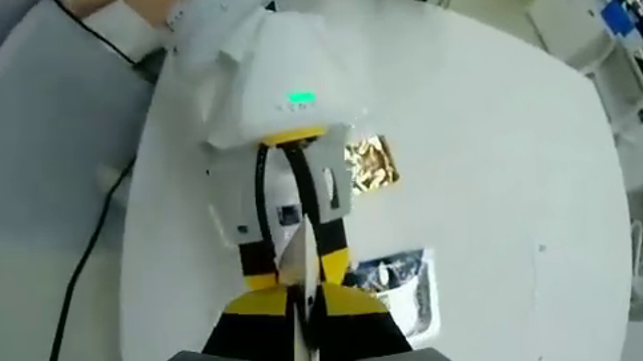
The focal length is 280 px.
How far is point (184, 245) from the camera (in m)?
0.28
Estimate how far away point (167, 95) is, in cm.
33.4
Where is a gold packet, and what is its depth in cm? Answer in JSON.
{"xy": [368, 156], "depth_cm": 33.7}
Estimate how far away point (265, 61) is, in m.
0.10
